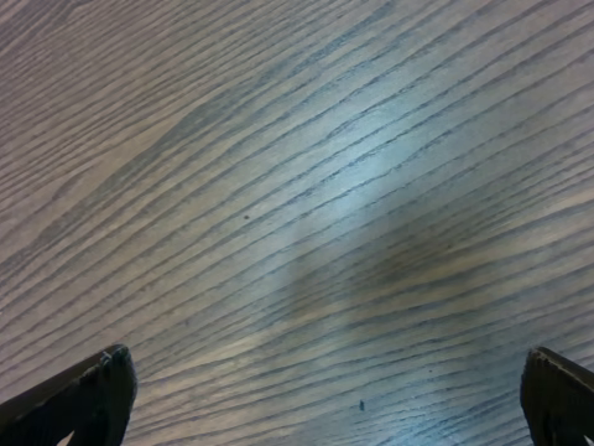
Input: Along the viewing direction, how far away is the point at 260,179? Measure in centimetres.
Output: Approximately 20.5 cm.
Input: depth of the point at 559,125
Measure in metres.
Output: Approximately 0.170 m.
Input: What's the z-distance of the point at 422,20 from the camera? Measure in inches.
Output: Approximately 7.2 in.
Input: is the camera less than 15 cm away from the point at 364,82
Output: No.
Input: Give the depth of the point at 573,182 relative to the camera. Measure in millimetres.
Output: Approximately 170 mm.
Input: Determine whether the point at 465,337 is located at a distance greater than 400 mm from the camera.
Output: No.
